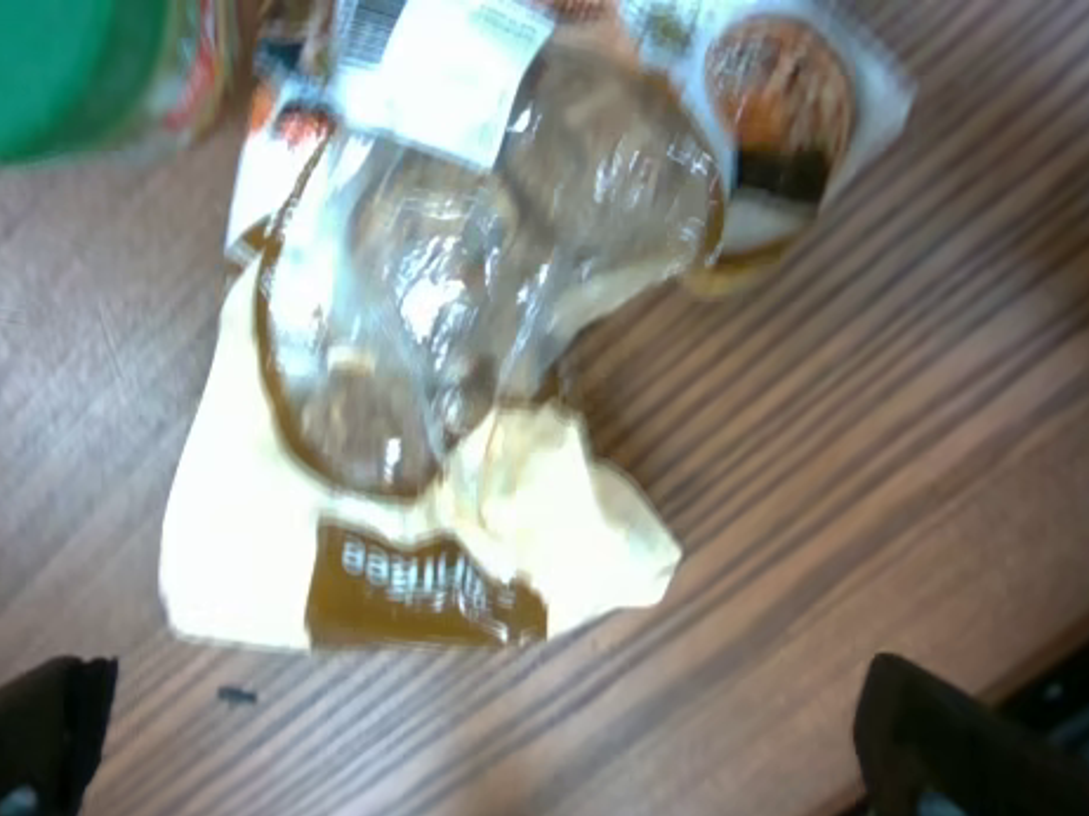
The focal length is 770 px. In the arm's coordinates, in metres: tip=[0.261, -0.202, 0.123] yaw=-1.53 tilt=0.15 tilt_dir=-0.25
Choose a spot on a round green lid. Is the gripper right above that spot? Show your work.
Round green lid: pixel (3, 81)
Spot straight below the gripper: (458, 430)
Offset right in the picture ≈ -0.071 m
Offset up in the picture ≈ 0.075 m
Picture right, in the arm's axes = (cos(yaw), sin(yaw)) = (cos(-1.53), sin(-1.53)) = (0.041, -0.999)
Picture up, in the arm's axes = (-sin(yaw), cos(yaw)) = (0.999, 0.041)
Move = offset right · picture right + offset up · picture up = -0.071 · (0.041, -0.999) + 0.075 · (0.999, 0.041) = (0.072, 0.074) m
New position = tip + move = (0.261, -0.202) + (0.072, 0.074) = (0.333, -0.128) m
Distance to move = √(0.072² + 0.074²) = 0.103 m
Lined up (within 0.02 m)? 0.103 ≥ 0.02, so no
